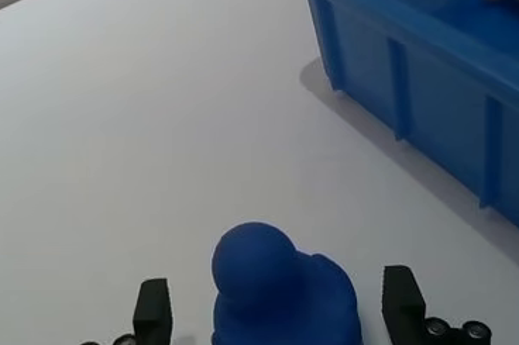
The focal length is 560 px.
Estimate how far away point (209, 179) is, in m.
0.235
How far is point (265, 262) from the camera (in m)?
0.143
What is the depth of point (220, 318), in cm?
15.6
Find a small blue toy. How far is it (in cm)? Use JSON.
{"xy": [285, 317], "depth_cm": 14.8}
